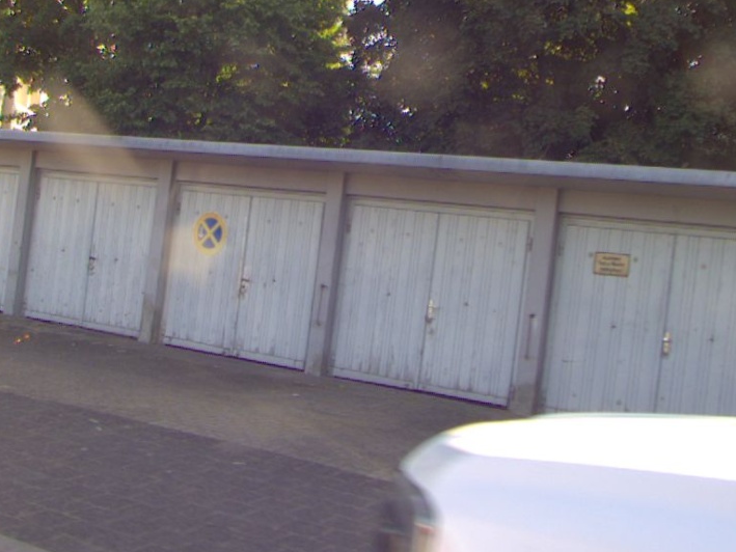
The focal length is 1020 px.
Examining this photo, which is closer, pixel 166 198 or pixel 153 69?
pixel 166 198

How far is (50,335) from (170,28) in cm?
1494

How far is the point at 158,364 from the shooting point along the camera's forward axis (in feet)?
41.5

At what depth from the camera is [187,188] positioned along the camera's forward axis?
47.9ft

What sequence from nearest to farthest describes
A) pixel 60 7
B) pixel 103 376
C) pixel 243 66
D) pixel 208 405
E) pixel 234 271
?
pixel 208 405 < pixel 103 376 < pixel 234 271 < pixel 243 66 < pixel 60 7

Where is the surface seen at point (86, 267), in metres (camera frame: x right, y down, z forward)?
(-4.37, -0.13, 15.40)

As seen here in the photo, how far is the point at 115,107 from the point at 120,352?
1444 cm

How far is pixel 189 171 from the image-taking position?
14476 mm

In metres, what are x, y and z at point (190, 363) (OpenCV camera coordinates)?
(-2.38, 1.09, 13.20)

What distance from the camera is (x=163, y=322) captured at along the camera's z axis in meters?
14.6

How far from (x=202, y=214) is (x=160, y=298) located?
1342mm

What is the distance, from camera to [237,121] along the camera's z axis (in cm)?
2672

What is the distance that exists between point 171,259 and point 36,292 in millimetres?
2725

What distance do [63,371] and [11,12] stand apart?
93.9ft

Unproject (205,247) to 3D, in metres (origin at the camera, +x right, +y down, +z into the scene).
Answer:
(-2.38, -0.39, 14.40)

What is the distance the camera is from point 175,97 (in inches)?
1093

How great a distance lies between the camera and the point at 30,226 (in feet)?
52.3

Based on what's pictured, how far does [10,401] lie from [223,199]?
19.9ft

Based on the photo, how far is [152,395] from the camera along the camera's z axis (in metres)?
9.84

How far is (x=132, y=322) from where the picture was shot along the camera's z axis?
588 inches

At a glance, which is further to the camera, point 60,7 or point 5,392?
point 60,7

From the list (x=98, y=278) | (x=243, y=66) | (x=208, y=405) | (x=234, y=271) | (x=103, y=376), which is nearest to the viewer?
(x=208, y=405)
